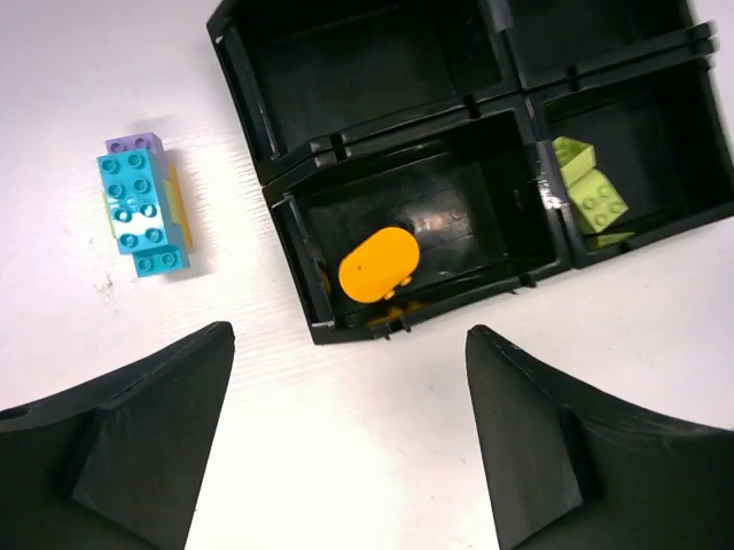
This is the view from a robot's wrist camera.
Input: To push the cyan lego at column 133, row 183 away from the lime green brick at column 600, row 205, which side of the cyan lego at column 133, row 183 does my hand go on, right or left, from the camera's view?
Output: Right.
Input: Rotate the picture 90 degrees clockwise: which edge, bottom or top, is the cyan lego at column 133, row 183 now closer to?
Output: Top.
